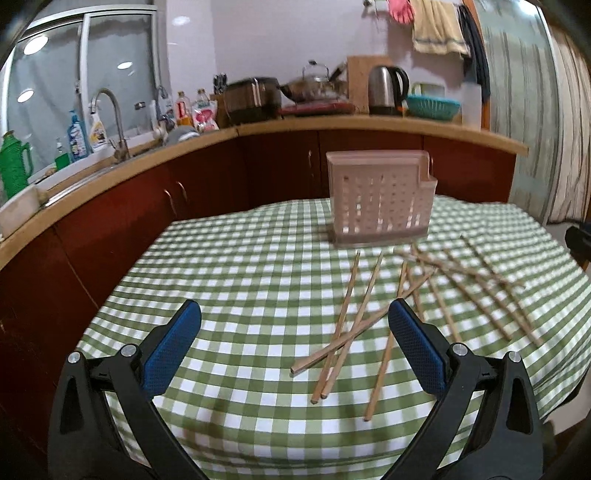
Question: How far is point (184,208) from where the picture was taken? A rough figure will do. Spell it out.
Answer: Sixty-nine centimetres

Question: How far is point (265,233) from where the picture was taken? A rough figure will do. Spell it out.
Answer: Forty-four centimetres

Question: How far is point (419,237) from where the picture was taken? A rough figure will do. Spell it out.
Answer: Thirty-seven centimetres

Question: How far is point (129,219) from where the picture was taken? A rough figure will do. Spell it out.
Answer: Fifty-one centimetres

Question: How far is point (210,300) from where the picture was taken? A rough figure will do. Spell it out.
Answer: Thirty centimetres

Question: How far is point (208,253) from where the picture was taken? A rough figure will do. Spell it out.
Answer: Forty centimetres

